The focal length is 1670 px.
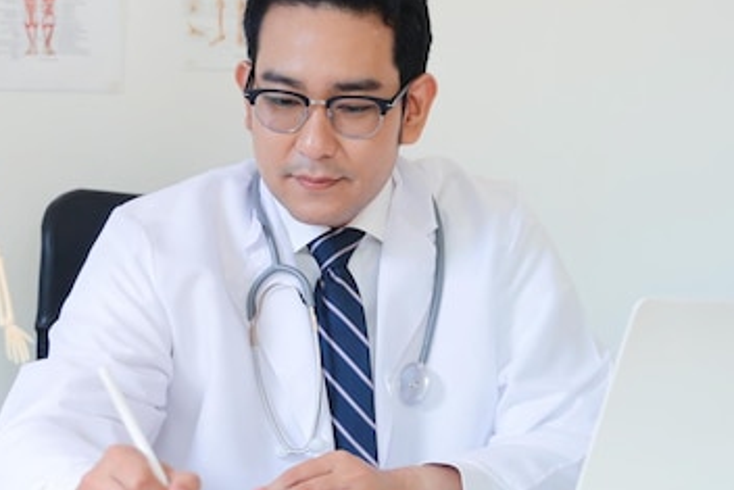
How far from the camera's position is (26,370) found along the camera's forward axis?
1977mm

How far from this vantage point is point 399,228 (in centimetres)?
234

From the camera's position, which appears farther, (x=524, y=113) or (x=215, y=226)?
(x=524, y=113)

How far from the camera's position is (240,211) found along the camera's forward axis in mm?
2307

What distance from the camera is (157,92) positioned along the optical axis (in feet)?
9.79

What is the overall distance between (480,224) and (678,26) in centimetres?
102

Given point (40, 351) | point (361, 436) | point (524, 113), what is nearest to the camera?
point (361, 436)

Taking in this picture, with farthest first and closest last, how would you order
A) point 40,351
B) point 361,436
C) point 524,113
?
point 524,113, point 40,351, point 361,436

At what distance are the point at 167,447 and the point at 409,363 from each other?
337 millimetres

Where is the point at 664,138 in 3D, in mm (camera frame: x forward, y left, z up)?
(3227, -570, 204)

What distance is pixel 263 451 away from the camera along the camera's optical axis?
218 cm

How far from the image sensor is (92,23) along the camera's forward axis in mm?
2960

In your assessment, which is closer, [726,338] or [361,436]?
[726,338]

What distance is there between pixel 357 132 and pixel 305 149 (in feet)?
0.27

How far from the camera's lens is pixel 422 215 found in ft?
7.78

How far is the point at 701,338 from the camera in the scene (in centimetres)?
148

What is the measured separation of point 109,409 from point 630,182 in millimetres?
1525

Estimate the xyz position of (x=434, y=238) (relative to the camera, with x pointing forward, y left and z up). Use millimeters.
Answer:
(2356, -95, 9)

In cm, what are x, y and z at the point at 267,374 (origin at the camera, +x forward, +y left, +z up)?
(219, 13, -17)

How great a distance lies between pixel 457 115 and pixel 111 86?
646 millimetres

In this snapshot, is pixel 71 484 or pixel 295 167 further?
pixel 295 167

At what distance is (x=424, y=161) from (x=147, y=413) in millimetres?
642

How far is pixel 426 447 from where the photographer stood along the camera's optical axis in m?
2.21
